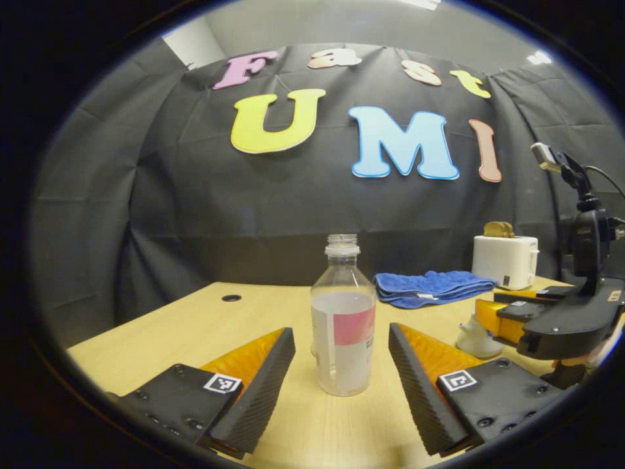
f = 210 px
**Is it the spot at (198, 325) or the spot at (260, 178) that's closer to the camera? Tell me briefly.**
The spot at (198, 325) is nearer.

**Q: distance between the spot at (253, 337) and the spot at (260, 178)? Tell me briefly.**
Close to 20.1 in.

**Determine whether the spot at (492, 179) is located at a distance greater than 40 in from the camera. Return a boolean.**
False

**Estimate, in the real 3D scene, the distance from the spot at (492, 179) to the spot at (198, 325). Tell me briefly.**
42.9 in

